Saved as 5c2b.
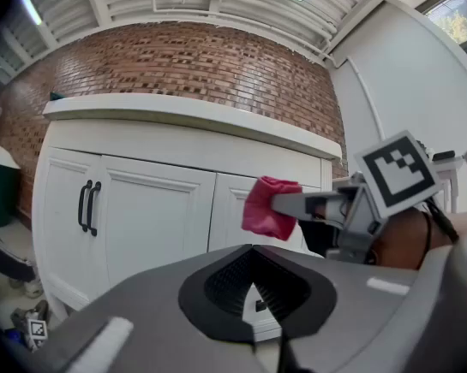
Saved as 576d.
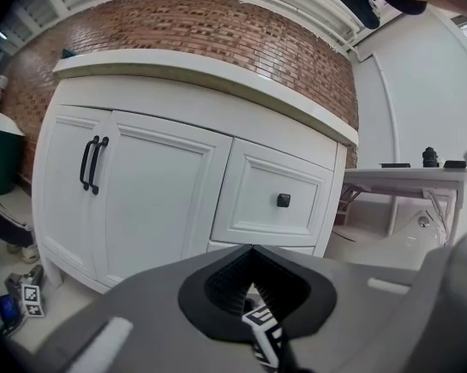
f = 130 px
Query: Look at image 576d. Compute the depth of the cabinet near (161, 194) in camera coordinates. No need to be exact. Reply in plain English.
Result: The image puts the cabinet near (161, 194) at a depth of 25 cm.
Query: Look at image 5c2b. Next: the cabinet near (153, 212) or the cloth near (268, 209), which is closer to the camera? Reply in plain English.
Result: Checking the cabinet near (153, 212) against the cloth near (268, 209), the one with less depth is the cloth.
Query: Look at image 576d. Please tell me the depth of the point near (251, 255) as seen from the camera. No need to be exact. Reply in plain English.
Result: The depth of the point near (251, 255) is 10 cm.
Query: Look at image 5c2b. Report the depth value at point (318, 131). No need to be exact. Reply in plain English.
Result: The distance from the camera to point (318, 131) is 93 cm.
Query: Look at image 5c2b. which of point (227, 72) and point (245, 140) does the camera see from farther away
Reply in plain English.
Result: Of point (227, 72) and point (245, 140), the one farther from the camera is point (227, 72).
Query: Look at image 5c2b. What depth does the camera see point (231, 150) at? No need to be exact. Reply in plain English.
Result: From the lens, point (231, 150) is about 29 cm away.
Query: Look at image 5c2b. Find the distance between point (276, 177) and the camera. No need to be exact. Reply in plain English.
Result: From the lens, point (276, 177) is about 30 cm away.
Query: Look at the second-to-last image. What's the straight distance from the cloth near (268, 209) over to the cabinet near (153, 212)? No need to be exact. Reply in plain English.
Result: The straight-line distance between the cloth near (268, 209) and the cabinet near (153, 212) is 23 cm.
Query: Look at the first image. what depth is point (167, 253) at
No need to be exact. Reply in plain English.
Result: In camera coordinates, point (167, 253) has a depth of 25 cm.
